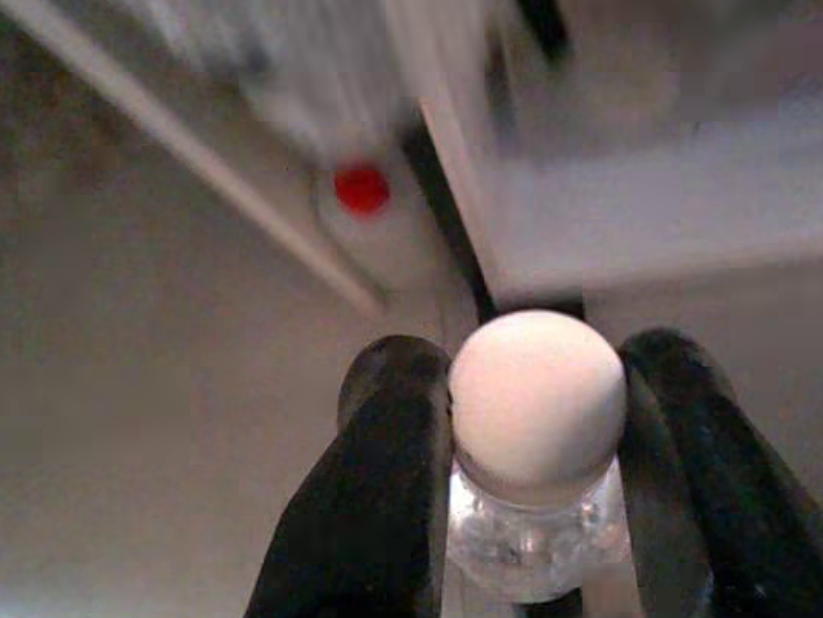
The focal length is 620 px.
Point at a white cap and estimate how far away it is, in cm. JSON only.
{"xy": [537, 381], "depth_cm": 8.7}
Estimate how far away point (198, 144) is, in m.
0.34
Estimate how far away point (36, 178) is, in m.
0.84
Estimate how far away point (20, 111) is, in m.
0.86
